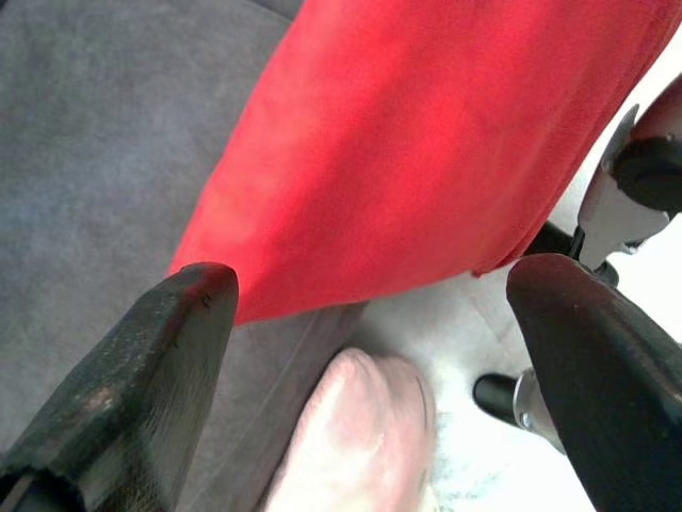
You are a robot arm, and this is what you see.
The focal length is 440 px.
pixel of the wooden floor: Wooden floor not found
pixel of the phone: Not in this picture
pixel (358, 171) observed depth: 17 cm
